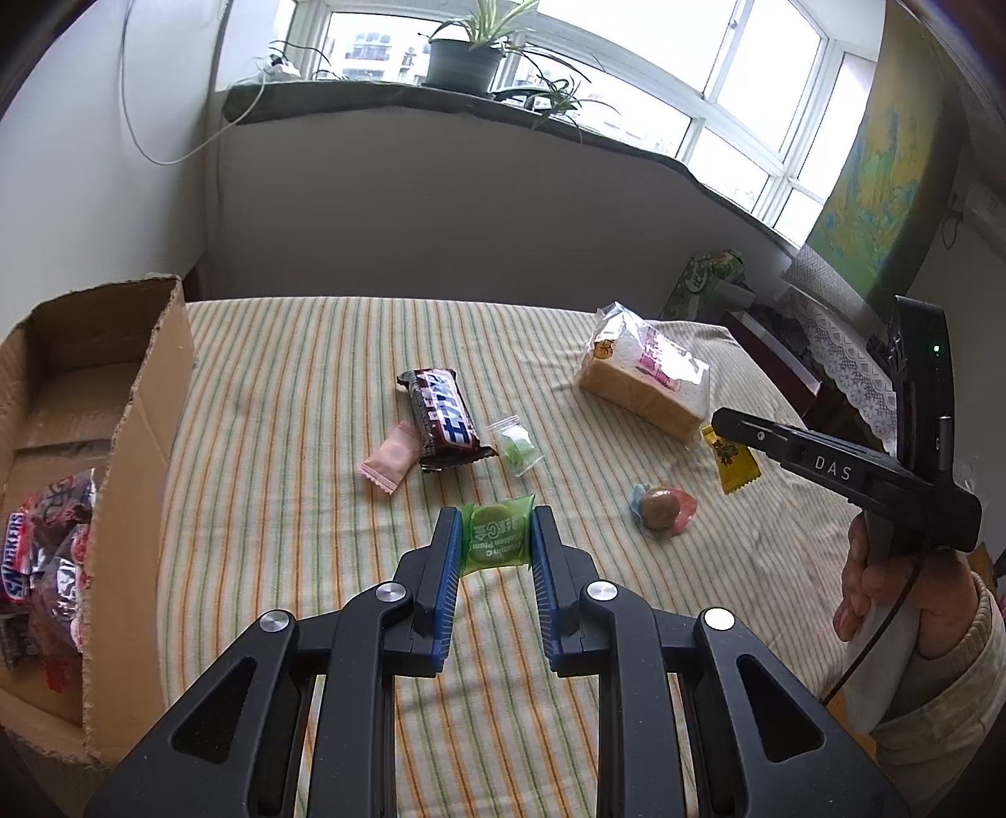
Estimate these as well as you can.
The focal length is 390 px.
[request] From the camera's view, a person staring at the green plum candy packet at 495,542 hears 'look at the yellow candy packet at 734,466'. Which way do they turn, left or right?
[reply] right
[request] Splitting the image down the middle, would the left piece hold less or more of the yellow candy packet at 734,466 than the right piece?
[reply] less
